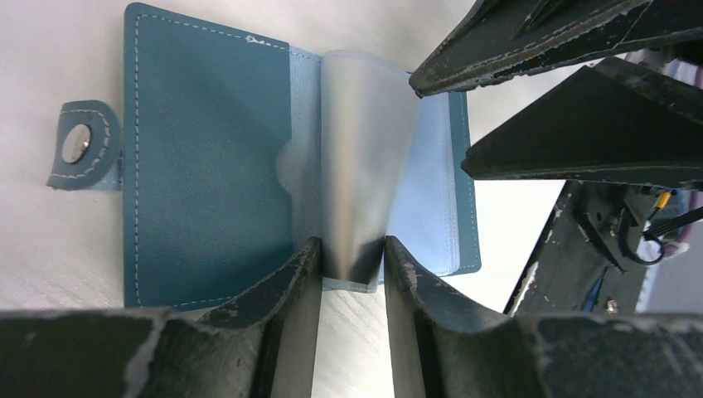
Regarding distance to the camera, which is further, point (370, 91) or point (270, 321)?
point (370, 91)

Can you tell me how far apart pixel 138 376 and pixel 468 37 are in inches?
4.73

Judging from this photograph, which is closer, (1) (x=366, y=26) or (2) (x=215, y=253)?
(2) (x=215, y=253)

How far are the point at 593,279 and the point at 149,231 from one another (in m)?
0.27

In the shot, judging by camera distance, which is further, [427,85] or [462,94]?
[462,94]

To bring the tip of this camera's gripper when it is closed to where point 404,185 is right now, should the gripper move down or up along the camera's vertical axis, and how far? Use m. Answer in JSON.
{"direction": "up", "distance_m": 0.025}

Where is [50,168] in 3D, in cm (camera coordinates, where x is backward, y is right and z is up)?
(-11.1, -9.6, 1.0)

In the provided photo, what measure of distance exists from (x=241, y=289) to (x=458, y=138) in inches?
5.29

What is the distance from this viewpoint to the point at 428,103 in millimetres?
183

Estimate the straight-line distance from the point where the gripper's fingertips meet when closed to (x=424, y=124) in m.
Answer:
0.07

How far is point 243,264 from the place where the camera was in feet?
0.41

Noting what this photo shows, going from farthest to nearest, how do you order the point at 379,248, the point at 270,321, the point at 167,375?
the point at 379,248, the point at 270,321, the point at 167,375

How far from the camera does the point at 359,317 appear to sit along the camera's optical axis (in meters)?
0.16

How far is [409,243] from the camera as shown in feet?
0.54

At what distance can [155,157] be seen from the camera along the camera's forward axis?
0.12 m

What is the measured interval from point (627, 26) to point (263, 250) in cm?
12.3

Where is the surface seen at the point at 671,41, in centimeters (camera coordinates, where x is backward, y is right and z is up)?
(-8.2, 7.3, 3.7)

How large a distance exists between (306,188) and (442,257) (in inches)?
3.11

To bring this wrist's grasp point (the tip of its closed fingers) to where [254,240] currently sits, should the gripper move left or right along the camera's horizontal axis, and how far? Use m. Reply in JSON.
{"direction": "left", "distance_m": 0.035}

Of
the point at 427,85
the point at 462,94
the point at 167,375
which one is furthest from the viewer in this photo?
the point at 462,94

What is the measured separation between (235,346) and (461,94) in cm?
19.0

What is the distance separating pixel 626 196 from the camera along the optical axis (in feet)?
0.88

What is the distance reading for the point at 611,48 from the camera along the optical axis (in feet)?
0.29

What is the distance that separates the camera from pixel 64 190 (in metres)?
0.11

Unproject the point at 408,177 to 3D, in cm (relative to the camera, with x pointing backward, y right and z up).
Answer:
(-16.7, 2.4, 1.1)

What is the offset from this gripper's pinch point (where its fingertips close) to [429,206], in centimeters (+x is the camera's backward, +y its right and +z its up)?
(-2.5, 3.7, 1.6)

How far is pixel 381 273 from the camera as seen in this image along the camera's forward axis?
6.20 inches
